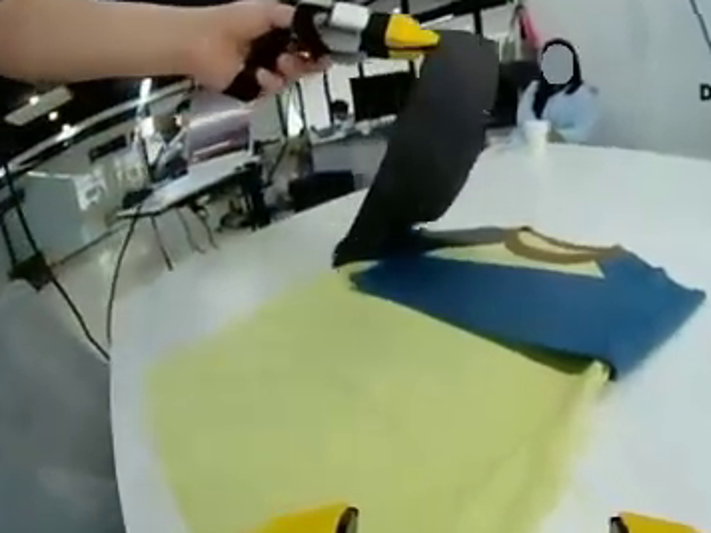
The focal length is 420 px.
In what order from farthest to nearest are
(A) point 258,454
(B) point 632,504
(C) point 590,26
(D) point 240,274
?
1. (C) point 590,26
2. (D) point 240,274
3. (A) point 258,454
4. (B) point 632,504

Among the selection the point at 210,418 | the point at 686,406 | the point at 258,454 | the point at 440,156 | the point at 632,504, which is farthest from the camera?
the point at 440,156

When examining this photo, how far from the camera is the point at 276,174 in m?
5.249

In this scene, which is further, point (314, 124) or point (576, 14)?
point (314, 124)

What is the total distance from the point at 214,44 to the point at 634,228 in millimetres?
496

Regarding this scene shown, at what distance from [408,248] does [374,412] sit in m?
0.275

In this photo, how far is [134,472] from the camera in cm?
26.3

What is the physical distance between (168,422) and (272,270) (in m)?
0.288

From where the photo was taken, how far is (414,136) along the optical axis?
0.377 m

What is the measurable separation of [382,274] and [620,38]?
8.367ft

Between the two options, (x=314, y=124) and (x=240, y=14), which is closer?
(x=240, y=14)

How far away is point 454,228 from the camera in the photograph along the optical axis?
55.1cm

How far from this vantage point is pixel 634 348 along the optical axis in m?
0.226

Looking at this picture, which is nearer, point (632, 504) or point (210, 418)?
point (632, 504)

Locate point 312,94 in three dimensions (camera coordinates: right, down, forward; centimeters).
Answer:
(-77.9, -261.5, 615.3)

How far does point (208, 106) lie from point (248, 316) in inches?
29.33

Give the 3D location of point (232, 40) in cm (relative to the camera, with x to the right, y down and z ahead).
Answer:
(-12.1, -19.8, 33.0)

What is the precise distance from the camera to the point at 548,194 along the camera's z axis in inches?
24.45

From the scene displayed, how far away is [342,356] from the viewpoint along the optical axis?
33.1 centimetres

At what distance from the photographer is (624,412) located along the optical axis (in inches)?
7.60

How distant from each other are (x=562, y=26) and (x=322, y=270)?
265.3 centimetres

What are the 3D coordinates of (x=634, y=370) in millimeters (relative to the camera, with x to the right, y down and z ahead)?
(175, 64, 221)

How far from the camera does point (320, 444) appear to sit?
24.4cm
